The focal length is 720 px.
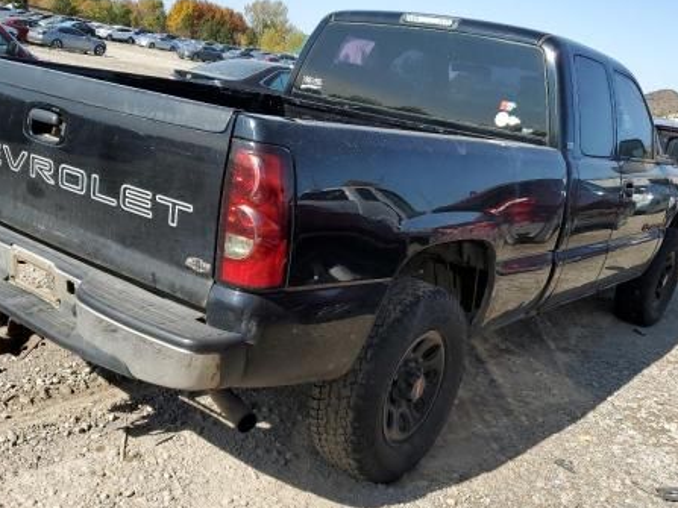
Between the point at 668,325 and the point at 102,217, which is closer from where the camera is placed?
the point at 102,217

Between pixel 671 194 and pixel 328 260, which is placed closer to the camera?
pixel 328 260

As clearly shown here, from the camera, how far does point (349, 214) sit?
2383 mm

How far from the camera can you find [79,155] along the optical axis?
254cm

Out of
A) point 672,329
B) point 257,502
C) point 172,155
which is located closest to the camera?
point 172,155

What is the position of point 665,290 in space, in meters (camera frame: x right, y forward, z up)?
(2.81, 6.27, -0.31)

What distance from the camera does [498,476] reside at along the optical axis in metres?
3.32

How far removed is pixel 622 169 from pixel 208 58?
5319 centimetres

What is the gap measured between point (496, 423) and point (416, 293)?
4.41 ft

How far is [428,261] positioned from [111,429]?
157cm

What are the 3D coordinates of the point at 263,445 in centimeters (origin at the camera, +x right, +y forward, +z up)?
(-34, 323, -86)

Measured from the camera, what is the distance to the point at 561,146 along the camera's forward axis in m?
3.79

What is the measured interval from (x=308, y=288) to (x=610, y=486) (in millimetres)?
2038

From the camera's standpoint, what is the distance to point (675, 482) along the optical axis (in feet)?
11.8

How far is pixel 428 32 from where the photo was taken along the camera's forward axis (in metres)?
4.20

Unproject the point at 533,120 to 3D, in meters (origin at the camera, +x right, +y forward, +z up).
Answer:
(1.03, 3.85, 0.71)

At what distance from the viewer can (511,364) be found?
4750mm

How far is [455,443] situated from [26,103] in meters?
2.48

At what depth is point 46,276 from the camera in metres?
2.64

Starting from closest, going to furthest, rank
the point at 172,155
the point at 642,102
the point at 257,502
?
the point at 172,155, the point at 257,502, the point at 642,102

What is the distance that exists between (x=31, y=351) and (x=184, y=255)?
1.76 meters

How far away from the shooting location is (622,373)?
4976 millimetres

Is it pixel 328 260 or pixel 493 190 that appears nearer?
pixel 328 260
